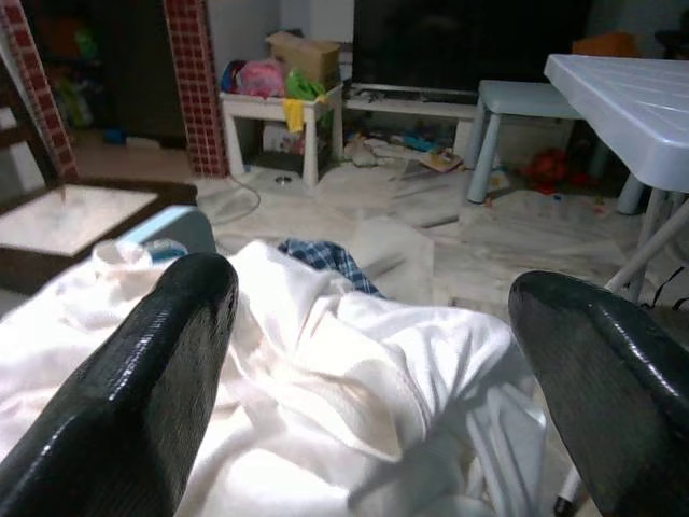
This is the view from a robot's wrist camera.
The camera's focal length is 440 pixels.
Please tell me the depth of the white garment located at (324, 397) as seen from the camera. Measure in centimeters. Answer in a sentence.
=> Looking through the camera, the white garment located at (324, 397) is about 19.9 cm away.
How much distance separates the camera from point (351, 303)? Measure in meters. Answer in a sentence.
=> In camera coordinates, point (351, 303) has a depth of 0.278 m.
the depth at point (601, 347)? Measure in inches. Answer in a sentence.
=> Measured from the camera, point (601, 347) is 2.7 in away.
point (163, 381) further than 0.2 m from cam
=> no
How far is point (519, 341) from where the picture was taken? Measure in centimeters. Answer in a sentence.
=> Point (519, 341) lies at roughly 10.4 cm from the camera.
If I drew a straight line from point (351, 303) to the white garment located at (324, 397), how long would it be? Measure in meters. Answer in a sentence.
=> As the crow flies, point (351, 303) to the white garment located at (324, 397) is 0.087 m.
